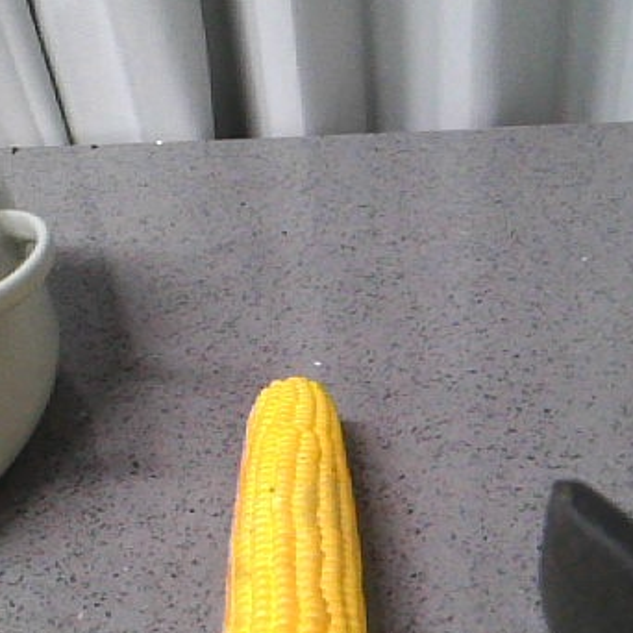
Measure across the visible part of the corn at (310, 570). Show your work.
True span ≈ 4.6 cm
Opposite edges: (228, 570), (359, 570)
Apparent span = 359 − 228 = 131 px
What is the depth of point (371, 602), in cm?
34.9
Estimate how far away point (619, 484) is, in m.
0.380
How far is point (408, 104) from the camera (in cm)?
66.2
